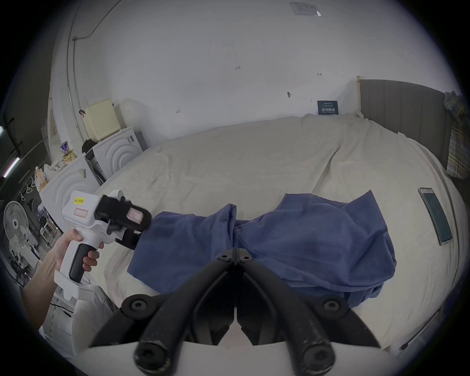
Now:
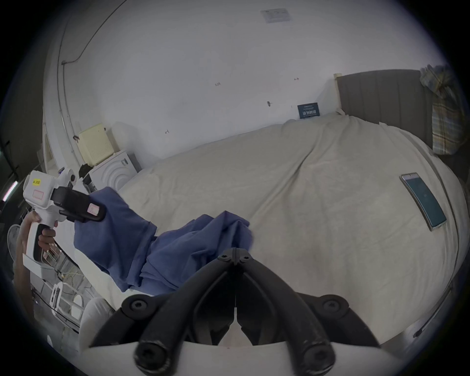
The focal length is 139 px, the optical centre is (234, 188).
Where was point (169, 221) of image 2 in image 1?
[182, 205]
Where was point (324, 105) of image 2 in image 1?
[344, 105]
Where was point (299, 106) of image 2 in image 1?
[319, 102]
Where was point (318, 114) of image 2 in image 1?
[336, 113]
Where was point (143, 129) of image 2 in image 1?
[154, 106]
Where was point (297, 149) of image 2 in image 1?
[323, 143]
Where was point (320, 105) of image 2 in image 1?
[339, 104]
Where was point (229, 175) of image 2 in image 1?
[251, 161]
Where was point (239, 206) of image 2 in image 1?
[267, 196]
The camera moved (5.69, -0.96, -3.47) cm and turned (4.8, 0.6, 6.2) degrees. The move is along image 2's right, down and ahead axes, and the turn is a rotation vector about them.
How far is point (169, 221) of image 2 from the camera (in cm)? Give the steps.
In image 1: (182, 205)
Lens distortion: too large to triangulate
Depth ~ 35.2 cm
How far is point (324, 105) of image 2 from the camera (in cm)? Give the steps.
In image 1: (344, 105)
Lens distortion: too large to triangulate
Depth ~ 84.6 cm
